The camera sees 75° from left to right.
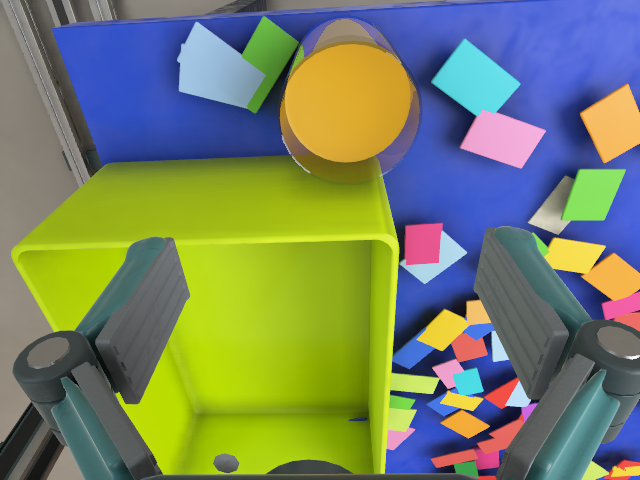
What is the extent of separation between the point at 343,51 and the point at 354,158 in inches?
2.93

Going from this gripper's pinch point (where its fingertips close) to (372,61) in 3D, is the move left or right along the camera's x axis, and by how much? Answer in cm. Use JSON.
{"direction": "right", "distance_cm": 3.2}

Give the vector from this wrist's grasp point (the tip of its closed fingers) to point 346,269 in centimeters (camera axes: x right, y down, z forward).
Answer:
(2.8, 2.7, 34.5)

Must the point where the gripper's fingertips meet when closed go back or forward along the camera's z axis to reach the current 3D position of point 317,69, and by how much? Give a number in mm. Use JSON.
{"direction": "forward", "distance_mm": 139}

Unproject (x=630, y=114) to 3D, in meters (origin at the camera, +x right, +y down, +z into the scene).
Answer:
(0.267, -0.108, 0.356)

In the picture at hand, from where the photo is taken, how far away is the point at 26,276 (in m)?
0.309

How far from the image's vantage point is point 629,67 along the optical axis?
1.174 feet

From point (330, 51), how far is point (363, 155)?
0.076 m

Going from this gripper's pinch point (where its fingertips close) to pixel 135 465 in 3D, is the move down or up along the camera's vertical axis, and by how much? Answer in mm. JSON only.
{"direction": "down", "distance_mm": 32}

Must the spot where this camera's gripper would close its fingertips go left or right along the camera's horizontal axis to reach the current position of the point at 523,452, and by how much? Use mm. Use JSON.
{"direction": "right", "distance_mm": 31}

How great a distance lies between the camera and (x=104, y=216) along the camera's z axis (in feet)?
1.053

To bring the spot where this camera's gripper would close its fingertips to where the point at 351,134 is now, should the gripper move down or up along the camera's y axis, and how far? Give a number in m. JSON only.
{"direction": "up", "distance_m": 0.083}

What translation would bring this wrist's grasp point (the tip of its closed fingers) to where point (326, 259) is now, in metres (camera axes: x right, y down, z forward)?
(0.005, 0.015, 0.338)

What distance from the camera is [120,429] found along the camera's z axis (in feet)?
0.251

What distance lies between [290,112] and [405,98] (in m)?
0.080

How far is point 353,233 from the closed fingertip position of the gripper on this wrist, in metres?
0.148

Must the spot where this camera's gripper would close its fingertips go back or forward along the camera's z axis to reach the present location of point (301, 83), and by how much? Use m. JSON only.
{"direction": "forward", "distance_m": 0.145}

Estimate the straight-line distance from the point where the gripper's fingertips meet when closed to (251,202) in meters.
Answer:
0.202

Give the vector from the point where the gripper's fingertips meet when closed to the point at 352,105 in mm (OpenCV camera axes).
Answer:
(20, -101, 152)

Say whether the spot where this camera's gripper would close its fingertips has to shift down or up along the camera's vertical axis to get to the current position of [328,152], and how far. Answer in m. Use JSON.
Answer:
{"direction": "up", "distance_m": 0.072}
